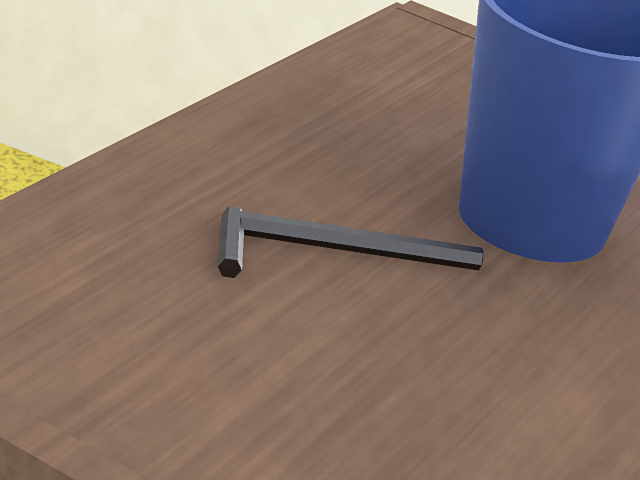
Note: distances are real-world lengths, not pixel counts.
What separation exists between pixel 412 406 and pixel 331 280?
0.06 metres

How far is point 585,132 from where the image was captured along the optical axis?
1.631 feet

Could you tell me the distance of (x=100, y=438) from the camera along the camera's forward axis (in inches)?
16.18

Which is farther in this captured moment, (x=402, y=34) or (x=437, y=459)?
(x=402, y=34)

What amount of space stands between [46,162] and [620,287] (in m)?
3.06

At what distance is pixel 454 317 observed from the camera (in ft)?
1.60

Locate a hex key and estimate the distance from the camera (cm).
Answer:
[334,239], 50.8 cm

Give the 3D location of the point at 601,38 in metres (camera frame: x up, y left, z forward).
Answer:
(0.066, -0.092, 0.545)

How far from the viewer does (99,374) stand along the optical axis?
0.43 metres

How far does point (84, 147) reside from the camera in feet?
11.35

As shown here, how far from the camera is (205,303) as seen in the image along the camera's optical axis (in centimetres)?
47.2

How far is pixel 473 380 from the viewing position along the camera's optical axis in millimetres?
463

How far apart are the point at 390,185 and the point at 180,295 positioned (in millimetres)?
108

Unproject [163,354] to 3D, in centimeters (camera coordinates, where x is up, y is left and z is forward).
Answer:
(-3.1, 4.2, 44.6)

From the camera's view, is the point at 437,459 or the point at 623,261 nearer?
the point at 437,459

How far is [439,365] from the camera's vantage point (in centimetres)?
46.6

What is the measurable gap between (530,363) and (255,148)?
13.4cm

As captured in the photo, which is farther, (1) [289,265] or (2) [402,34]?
(2) [402,34]
